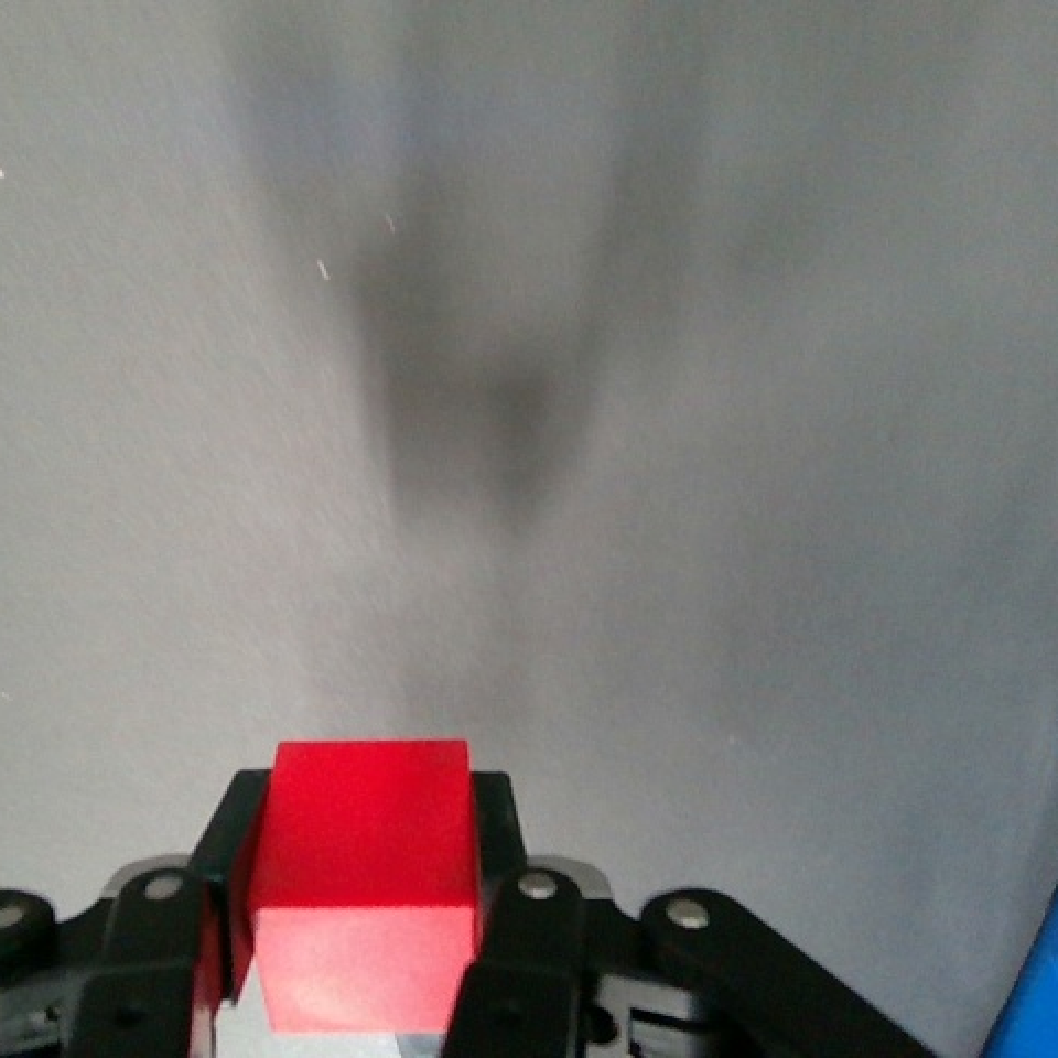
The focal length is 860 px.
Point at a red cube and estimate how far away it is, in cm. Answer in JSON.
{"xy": [366, 893], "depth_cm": 12.1}
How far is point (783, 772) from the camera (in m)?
0.250
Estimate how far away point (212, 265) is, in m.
0.180
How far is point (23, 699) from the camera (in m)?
0.244
